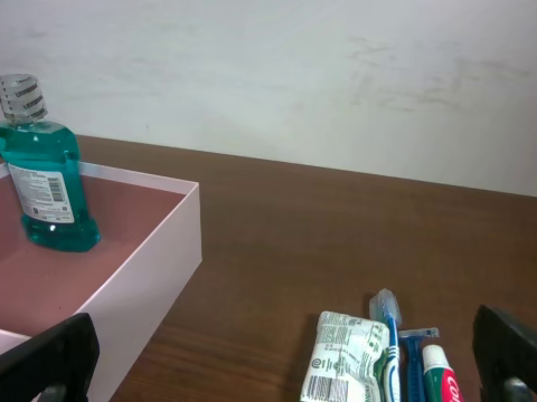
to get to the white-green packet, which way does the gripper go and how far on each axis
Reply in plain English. To get to the white-green packet: 0.059 m to the right, 0.131 m down and 0.129 m forward.
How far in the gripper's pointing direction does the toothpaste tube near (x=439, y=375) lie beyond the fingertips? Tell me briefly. 0.110 m in the pointing direction.
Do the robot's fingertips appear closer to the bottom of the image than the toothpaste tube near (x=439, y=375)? No.
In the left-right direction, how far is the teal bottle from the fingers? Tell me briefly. That's 0.206 m to the left.
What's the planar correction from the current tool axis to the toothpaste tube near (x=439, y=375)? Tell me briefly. Move 0.119 m to the right and 0.149 m down.
